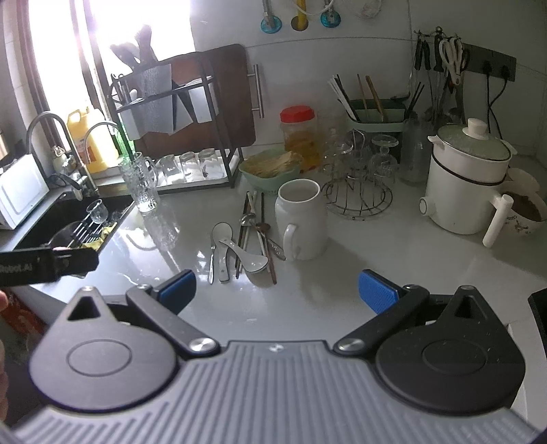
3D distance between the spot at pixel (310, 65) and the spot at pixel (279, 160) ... 28.9 cm
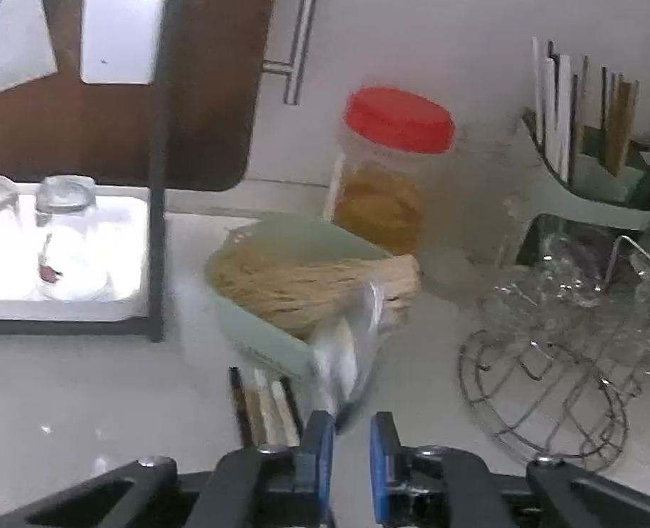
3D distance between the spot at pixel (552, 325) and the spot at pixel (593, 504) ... 33.5 cm
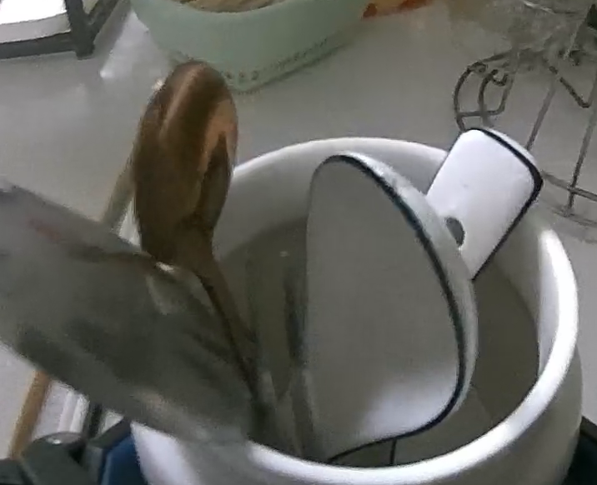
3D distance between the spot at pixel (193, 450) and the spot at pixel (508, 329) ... 5.9 cm
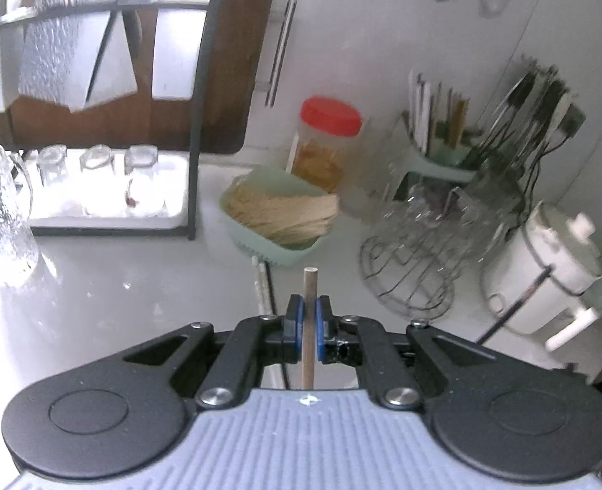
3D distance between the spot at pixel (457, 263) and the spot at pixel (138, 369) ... 56.0 cm
